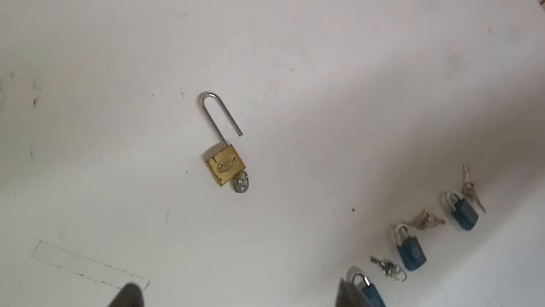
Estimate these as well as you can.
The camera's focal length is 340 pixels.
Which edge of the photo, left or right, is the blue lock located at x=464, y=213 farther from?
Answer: Left
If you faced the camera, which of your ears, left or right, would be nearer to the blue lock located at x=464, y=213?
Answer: Left
